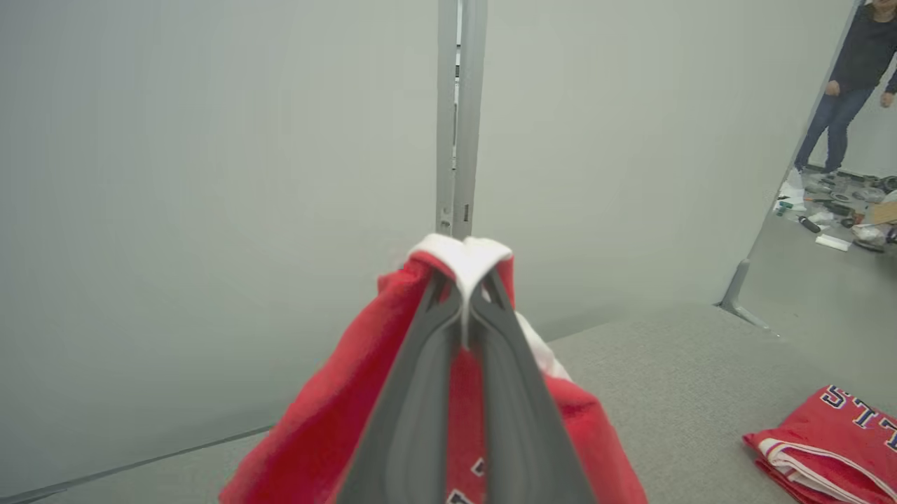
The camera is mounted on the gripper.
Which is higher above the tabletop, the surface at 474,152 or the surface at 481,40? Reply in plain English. The one that's higher is the surface at 481,40.
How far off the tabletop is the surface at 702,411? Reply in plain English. Measured up from the tabletop, the surface at 702,411 is at 0.000 meters.
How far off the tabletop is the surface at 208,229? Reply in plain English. The surface at 208,229 is 0.156 meters above the tabletop.
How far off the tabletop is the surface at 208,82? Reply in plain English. Measured up from the tabletop, the surface at 208,82 is at 0.355 meters.
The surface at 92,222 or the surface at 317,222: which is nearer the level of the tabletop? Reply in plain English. The one that's lower is the surface at 317,222.
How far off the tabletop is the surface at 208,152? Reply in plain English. The surface at 208,152 is 0.267 meters above the tabletop.
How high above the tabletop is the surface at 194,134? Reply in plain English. The surface at 194,134 is 0.291 meters above the tabletop.
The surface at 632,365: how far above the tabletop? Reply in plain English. The surface at 632,365 is 0.000 meters above the tabletop.
